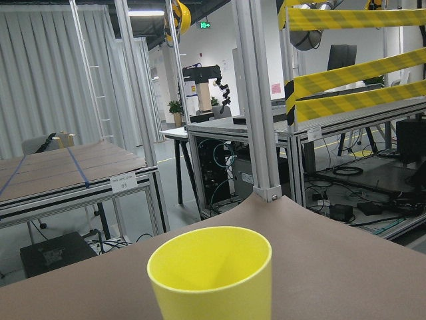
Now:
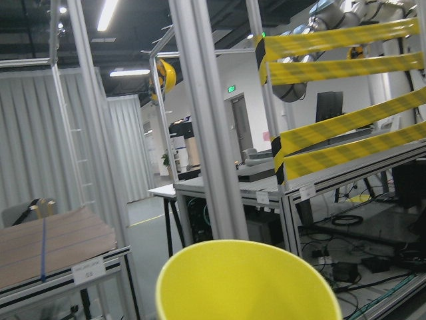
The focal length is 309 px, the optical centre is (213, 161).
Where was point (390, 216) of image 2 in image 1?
[388, 169]
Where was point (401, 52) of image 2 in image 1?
[419, 6]
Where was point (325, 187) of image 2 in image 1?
[331, 131]
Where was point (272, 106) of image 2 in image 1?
[288, 52]
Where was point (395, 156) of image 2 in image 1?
[400, 108]
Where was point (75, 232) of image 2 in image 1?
[103, 157]
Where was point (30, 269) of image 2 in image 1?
[73, 179]
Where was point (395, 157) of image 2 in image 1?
[400, 109]
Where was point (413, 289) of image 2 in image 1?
[398, 230]
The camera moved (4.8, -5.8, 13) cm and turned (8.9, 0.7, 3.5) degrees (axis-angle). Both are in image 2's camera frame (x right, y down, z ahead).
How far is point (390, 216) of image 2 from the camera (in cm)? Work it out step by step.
Same point in image 1: (388, 169)
Lens distortion: small
Without the rotation = (388, 169) rotated by (-8.9, -0.7, -3.5) degrees = (387, 207)
Parallax in y = 207 − 216 = -9 px, too small to triangulate
Depth ≈ 263.7 cm
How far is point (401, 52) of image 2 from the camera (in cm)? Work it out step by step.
Same point in image 1: (419, 6)
Lens distortion: small
Without the rotation = (419, 6) rotated by (-8.9, -0.7, -3.5) degrees = (393, 52)
Parallax in x = 393 − 401 = -8 px, too small to triangulate
Depth ≈ 178.2 cm
